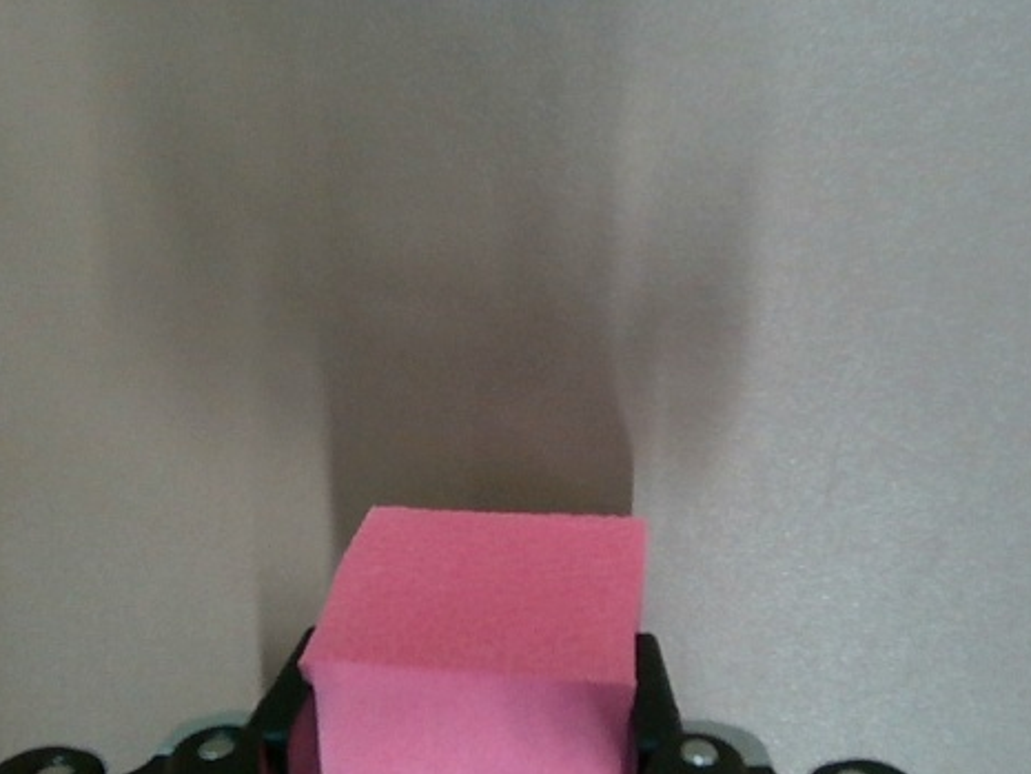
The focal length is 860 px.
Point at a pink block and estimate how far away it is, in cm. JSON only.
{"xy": [471, 657], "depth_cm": 13.2}
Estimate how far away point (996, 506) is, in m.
0.18
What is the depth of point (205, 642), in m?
0.22
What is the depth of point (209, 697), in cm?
22.0
